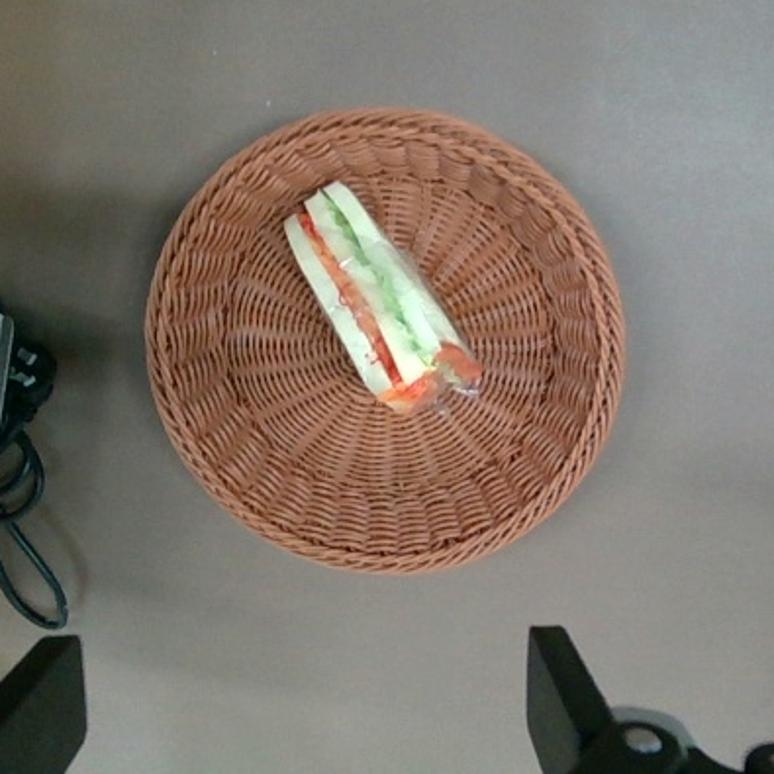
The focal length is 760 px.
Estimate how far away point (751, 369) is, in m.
0.512
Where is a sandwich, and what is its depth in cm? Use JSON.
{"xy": [379, 300], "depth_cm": 41.6}
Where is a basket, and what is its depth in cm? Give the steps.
Position in the image: (228, 467)
Edge pixels: (145, 341), (624, 341)
Apparent size = 624 − 145 = 479 px
Real size ≈ 29.0 cm
Depth = focal length × real size ÷ apparent size = 760 × 29.0 ÷ 479 = 46.0 cm
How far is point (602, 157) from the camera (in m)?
0.477
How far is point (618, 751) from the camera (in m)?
0.103
